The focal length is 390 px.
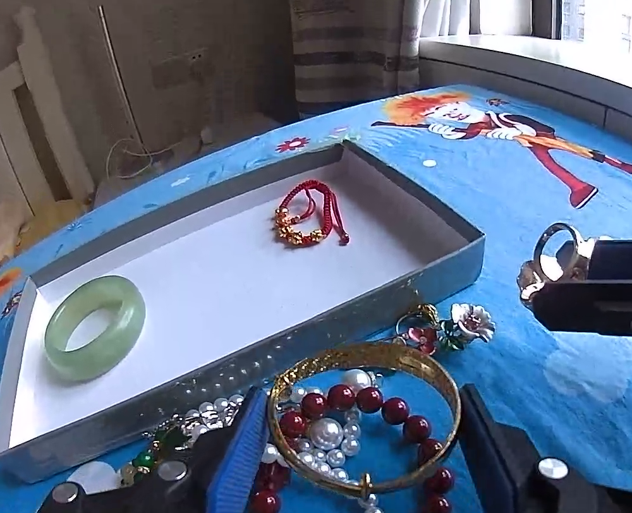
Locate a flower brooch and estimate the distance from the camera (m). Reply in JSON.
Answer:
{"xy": [466, 323], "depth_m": 0.171}

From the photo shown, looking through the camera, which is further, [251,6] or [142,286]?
[251,6]

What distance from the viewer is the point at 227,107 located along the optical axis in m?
1.080

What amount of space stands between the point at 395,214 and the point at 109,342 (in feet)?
0.666

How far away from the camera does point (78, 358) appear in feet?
0.622

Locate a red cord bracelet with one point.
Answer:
(307, 218)

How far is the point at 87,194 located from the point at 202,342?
97.3 cm

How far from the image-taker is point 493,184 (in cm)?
29.3

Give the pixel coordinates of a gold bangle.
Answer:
(364,380)

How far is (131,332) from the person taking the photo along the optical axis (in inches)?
8.30

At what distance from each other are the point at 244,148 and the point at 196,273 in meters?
0.225

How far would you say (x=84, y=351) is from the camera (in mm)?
190

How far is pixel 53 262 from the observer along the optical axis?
0.861 ft

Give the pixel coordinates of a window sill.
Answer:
(584,66)

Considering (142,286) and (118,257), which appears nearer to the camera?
(142,286)

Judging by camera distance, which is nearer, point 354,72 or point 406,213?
point 406,213

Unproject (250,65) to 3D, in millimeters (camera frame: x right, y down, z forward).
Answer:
(-205, -567, 1049)

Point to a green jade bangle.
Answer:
(93, 326)

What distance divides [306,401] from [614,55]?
3.010 feet

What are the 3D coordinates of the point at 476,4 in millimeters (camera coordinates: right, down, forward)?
(330, -575, 681)

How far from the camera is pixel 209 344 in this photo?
0.206 meters

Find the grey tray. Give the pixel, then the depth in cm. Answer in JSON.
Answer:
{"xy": [249, 363], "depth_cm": 16.5}

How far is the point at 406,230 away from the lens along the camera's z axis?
10.01 inches
